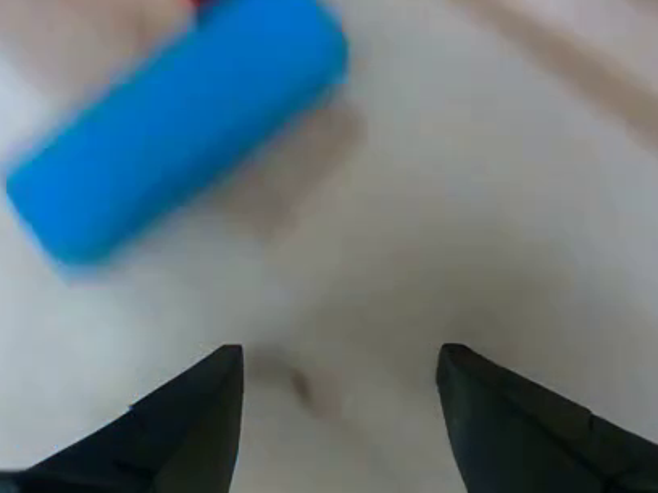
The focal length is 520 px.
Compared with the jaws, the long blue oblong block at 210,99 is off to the left.
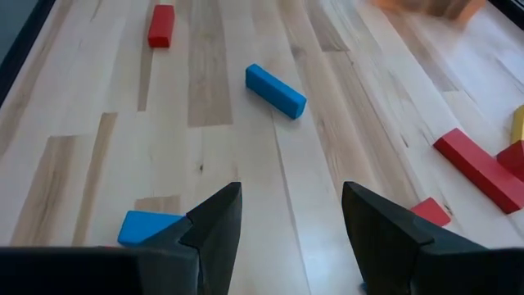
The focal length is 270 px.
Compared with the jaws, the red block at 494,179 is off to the right.
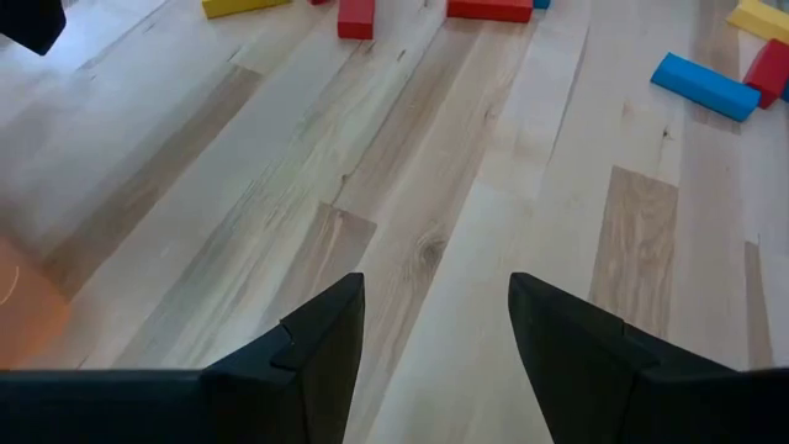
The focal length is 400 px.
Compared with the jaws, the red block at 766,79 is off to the right.
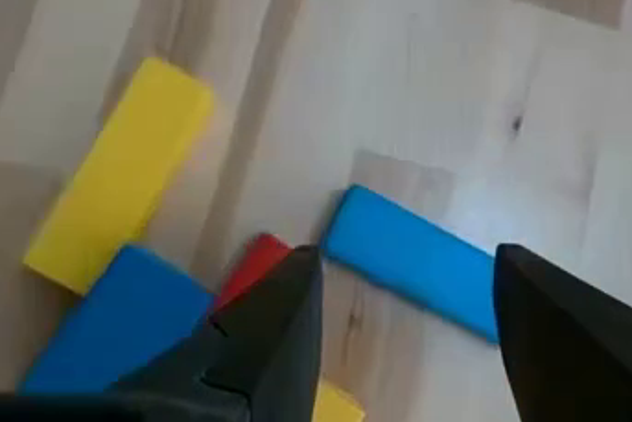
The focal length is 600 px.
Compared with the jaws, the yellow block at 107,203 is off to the left.
